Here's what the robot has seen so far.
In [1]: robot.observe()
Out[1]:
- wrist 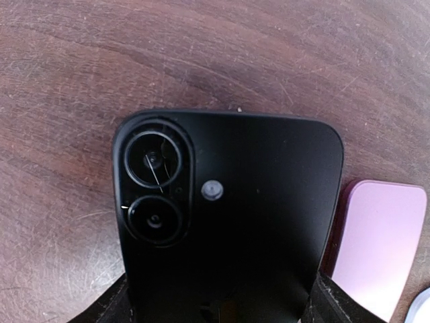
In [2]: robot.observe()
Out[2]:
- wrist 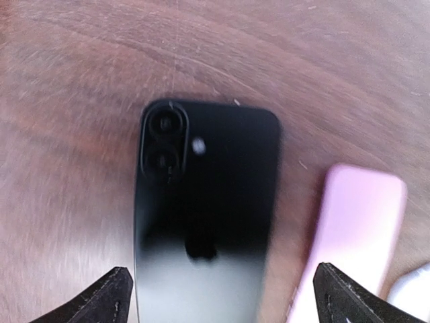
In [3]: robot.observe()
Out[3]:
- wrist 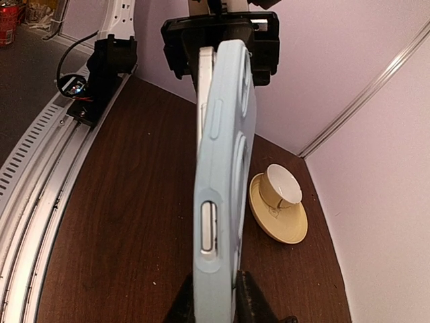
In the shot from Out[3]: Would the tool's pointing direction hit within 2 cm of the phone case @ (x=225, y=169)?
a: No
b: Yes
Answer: a
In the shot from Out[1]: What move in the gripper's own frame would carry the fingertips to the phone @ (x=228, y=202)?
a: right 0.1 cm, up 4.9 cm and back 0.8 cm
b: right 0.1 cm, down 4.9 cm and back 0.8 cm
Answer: a
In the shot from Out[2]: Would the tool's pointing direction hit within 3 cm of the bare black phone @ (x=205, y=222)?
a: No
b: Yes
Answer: b
